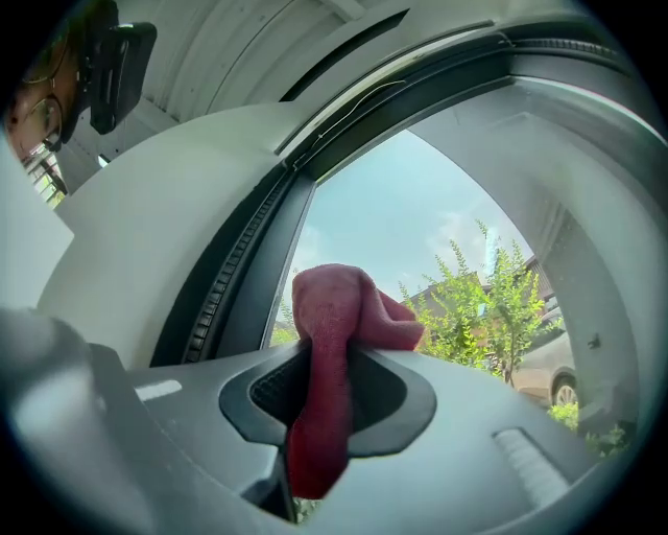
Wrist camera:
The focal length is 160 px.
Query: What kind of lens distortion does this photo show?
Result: Strong fisheye distortion
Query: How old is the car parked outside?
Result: Can't tell from the photo
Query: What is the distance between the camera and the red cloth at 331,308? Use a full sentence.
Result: From the viewpoint of this photo, the red cloth at 331,308 is 0.100 metres away.
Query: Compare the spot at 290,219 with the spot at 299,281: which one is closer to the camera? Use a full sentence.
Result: Comparing the spot at 290,219 with the spot at 299,281, the nearer to the camera is the spot at 299,281.
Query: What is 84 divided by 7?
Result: 12
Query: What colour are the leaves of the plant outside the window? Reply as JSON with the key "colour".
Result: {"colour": "green"}
